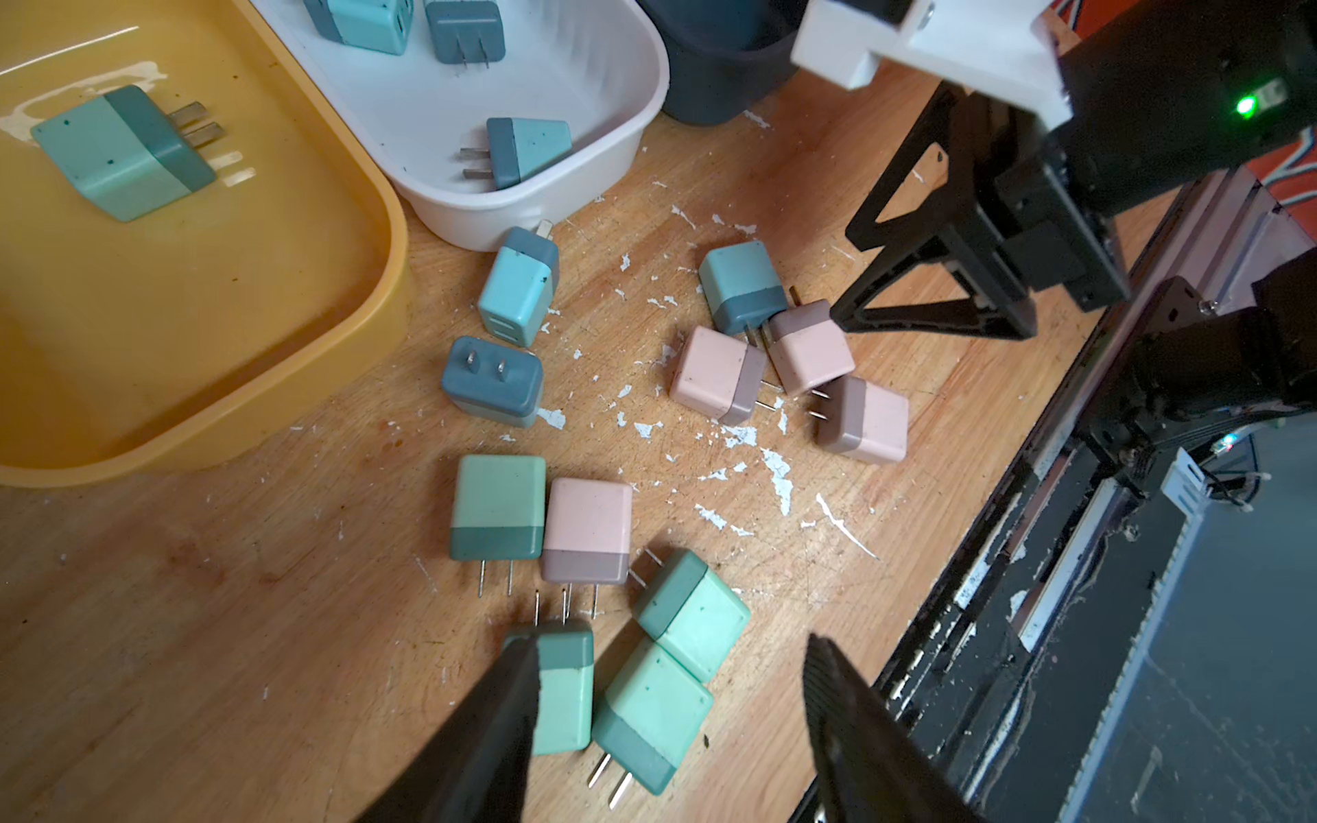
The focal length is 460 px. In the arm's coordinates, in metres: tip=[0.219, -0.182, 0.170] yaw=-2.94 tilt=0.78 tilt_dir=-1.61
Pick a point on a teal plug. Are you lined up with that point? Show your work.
Teal plug: pixel (121, 149)
Going straight down, the gripper lands at: (599, 589)
Gap right in the picture: about -0.226 m
Gap up in the picture: about 0.182 m
Picture right, in the arm's axes = (cos(yaw), sin(yaw)) = (cos(-2.94), sin(-2.94)) = (-0.980, -0.200)
Picture up, in the arm's axes = (-sin(yaw), cos(yaw)) = (0.200, -0.980)
Move = gap right * picture right + gap up * picture up = -0.226 * (-0.980, -0.200) + 0.182 * (0.200, -0.980) = (0.258, -0.133) m
Target = tip + move = (0.219, -0.182) + (0.258, -0.133) = (0.477, -0.315) m
Length of the move = sqrt(0.258^2 + (-0.133)^2) = 0.290 m
Lined up (within 0.02 m)? 0.290 >= 0.02, so no
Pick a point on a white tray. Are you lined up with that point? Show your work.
White tray: pixel (583, 70)
Going straight down, the gripper lands at: (599, 589)
Gap right in the picture: about -0.023 m
Gap up in the picture: about 0.301 m
Picture right, in the arm's axes = (cos(yaw), sin(yaw)) = (cos(-2.94), sin(-2.94)) = (-0.980, -0.200)
Picture up, in the arm's axes = (-sin(yaw), cos(yaw)) = (0.200, -0.980)
Move = gap right * picture right + gap up * picture up = -0.023 * (-0.980, -0.200) + 0.301 * (0.200, -0.980) = (0.083, -0.290) m
Target = tip + move = (0.219, -0.182) + (0.083, -0.290) = (0.302, -0.472) m
Length of the move = sqrt(0.083^2 + (-0.290)^2) = 0.302 m
Lined up (within 0.02 m)? 0.302 >= 0.02, so no
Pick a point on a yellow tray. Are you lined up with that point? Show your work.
Yellow tray: pixel (185, 324)
Going straight down, the gripper lands at: (599, 589)
Gap right in the picture: about -0.205 m
Gap up in the picture: about 0.117 m
Picture right, in the arm's axes = (cos(yaw), sin(yaw)) = (cos(-2.94), sin(-2.94)) = (-0.980, -0.200)
Picture up, in the arm's axes = (-sin(yaw), cos(yaw)) = (0.200, -0.980)
Move = gap right * picture right + gap up * picture up = -0.205 * (-0.980, -0.200) + 0.117 * (0.200, -0.980) = (0.224, -0.074) m
Target = tip + move = (0.219, -0.182) + (0.224, -0.074) = (0.443, -0.256) m
Length of the move = sqrt(0.224^2 + (-0.074)^2) = 0.236 m
Lined up (within 0.02 m)? 0.236 >= 0.02, so no
